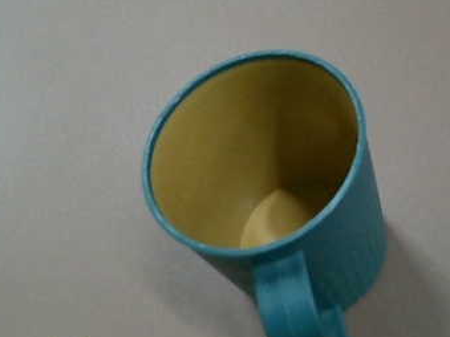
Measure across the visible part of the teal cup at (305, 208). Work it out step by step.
True span: about 11.6 cm
Edges: (190, 82), (372, 282)
Apparent span = sqrt((372 - 190)^2 + (282 - 82)^2) = 270 px
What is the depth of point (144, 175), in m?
0.184
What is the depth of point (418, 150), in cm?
26.6
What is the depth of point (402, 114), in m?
0.279
